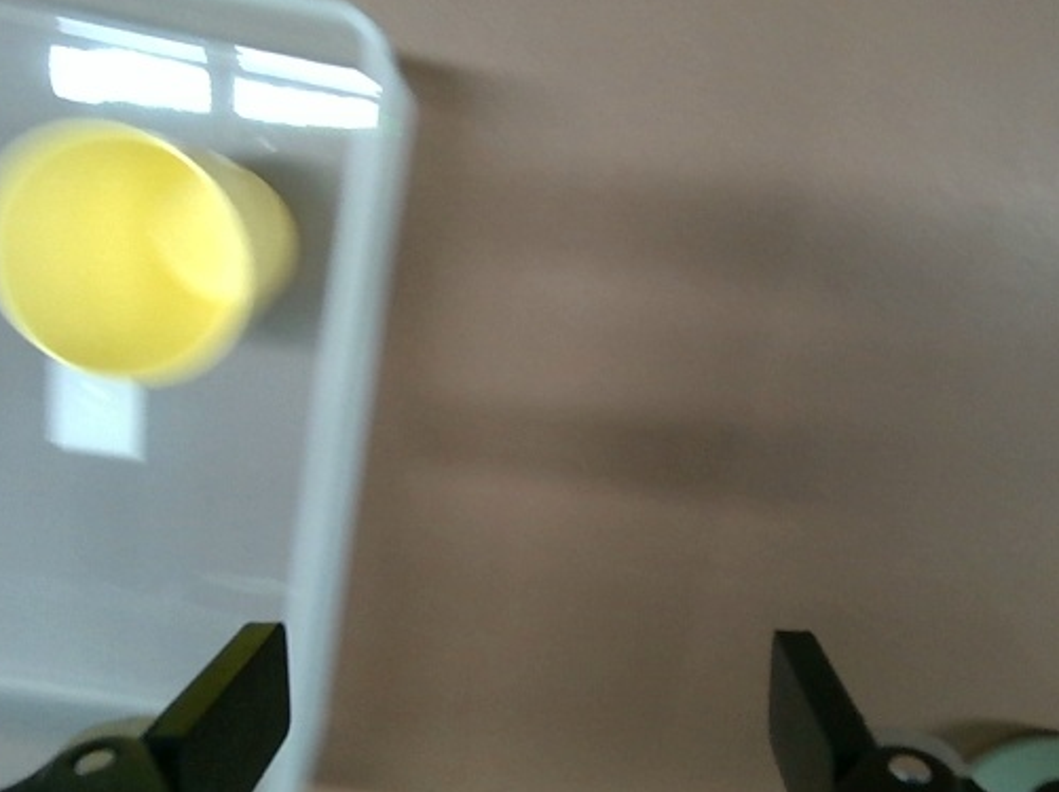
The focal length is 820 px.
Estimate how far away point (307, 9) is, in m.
0.29
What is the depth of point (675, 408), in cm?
34.9
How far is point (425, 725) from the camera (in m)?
0.38
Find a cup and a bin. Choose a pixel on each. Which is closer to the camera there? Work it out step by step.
Cup: pixel (123, 248), depth ≈ 29.4 cm
Bin: pixel (356, 379), depth ≈ 34.1 cm
Comparison: 29.4 < 34.1
Closer to the camera: cup
